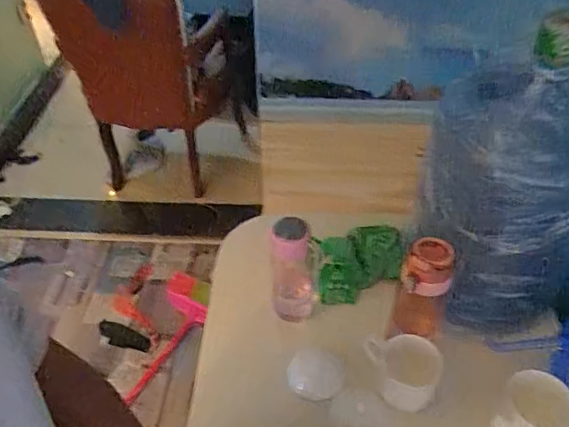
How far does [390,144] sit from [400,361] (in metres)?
0.977

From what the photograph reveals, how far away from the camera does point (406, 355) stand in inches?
29.00

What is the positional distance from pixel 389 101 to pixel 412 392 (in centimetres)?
91.0

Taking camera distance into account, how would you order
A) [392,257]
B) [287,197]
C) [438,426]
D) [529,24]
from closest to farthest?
[529,24] < [438,426] < [392,257] < [287,197]

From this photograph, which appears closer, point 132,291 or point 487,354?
point 487,354

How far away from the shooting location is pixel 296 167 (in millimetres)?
1838

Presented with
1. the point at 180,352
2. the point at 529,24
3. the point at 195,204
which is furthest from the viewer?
the point at 195,204

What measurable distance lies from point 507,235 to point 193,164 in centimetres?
183.5

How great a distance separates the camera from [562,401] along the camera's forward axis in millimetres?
663

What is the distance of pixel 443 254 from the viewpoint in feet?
2.270

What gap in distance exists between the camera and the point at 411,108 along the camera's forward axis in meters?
1.460

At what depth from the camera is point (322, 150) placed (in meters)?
1.715

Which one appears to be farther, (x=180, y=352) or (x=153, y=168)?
(x=153, y=168)

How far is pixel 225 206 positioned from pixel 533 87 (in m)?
1.768

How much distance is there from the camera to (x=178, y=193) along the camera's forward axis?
2.363 m

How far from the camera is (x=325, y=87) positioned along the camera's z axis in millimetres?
1465

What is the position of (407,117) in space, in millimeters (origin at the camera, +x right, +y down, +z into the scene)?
(370, -288, 1516)

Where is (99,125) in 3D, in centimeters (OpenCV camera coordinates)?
(-87.9, -41.7, 240.1)

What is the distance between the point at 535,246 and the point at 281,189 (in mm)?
1307

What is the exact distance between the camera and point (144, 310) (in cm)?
182.0

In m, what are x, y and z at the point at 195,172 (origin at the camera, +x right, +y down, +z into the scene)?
(-0.411, -0.188, 2.324)

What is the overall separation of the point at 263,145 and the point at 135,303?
0.738 meters

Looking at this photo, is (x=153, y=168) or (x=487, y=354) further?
(x=153, y=168)
